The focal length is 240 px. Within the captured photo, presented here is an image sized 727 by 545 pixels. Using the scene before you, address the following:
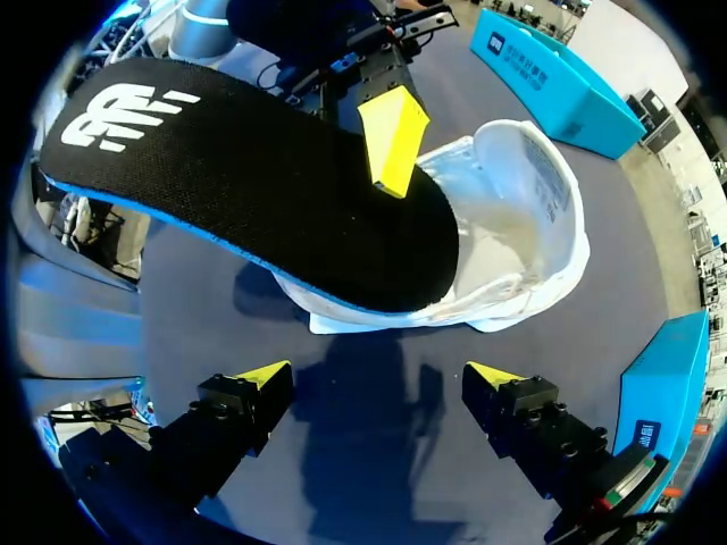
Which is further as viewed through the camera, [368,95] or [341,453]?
[341,453]

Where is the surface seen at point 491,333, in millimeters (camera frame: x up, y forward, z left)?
(-51, 205, -106)

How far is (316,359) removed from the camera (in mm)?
193

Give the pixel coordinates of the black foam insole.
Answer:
[240,170]

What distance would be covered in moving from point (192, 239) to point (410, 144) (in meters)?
0.264

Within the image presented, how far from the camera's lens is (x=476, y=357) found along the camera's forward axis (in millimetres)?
200

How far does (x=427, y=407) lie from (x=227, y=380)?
0.566 feet

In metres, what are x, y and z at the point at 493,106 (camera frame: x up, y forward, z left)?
(0.290, 0.289, -0.192)

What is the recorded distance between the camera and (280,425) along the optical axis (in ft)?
0.577

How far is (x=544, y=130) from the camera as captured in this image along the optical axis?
11.11 inches

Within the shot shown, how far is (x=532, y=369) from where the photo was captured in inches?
7.80

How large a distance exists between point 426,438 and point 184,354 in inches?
10.19

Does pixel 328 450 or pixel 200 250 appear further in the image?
pixel 200 250

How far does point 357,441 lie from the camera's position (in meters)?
0.177

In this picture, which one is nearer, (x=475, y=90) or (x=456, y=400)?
(x=456, y=400)

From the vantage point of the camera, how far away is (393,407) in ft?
0.612

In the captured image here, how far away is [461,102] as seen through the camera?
0.283 metres
